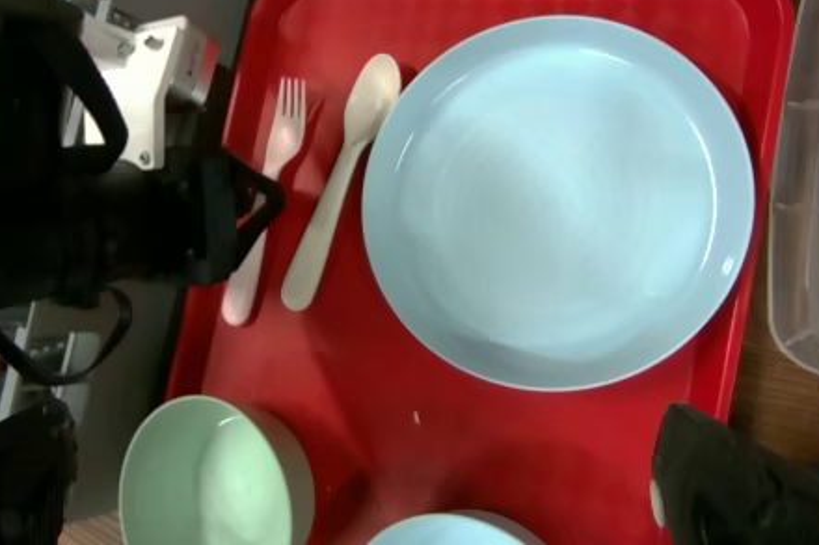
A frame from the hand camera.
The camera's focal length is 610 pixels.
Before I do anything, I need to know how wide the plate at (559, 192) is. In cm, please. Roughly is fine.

Looks like 18 cm.

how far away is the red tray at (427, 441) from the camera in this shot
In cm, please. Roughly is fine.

Somewhere near 32 cm.

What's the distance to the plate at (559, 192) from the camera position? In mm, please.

The camera is 302 mm from the plate at (559, 192).

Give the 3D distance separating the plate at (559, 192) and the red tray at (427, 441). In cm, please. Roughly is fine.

Roughly 15 cm.

